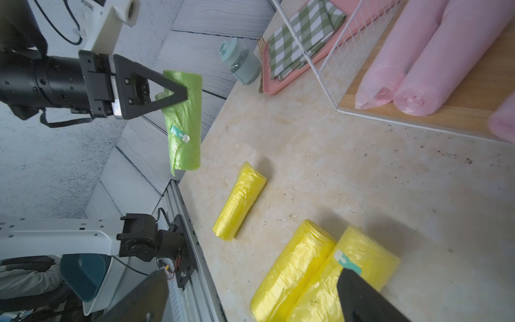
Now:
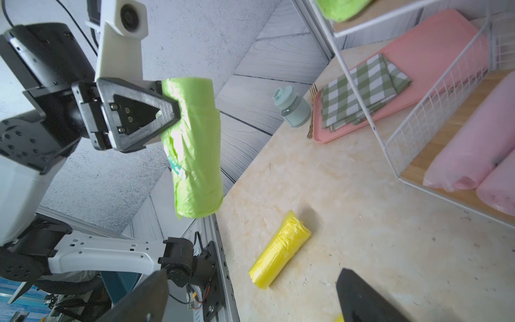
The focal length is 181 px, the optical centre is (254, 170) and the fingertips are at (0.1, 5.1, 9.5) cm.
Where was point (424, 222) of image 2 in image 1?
[358, 143]
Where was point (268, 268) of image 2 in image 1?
[230, 220]
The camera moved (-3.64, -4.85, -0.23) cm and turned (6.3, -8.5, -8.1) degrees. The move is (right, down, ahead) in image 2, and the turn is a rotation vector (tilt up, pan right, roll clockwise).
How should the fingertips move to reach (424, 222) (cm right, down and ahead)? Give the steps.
Match in image 1: (358, 143)
Lens distortion: small, but non-square pixels can throw off triangulation
Depth by eye ≈ 23.7 cm
Right of the camera ≈ 22.5 cm
Down from the camera ≈ 6.3 cm
Offset = (right, down, depth) − fingertips = (22.5, 6.3, 23.7) − (0.1, 5.1, 9.5) = (22.4, 1.2, 14.2) cm
Between the fingers? no
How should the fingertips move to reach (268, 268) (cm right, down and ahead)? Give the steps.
Match in image 1: (230, 220)
Lens distortion: small, but non-square pixels can throw off triangulation
Depth by eye ≈ 33.2 cm
Right of the camera ≈ 2.7 cm
Down from the camera ≈ 16.7 cm
Offset = (right, down, depth) − fingertips = (2.7, 16.7, 33.2) − (0.1, 5.1, 9.5) = (2.6, 11.6, 23.7) cm
Between the fingers? no
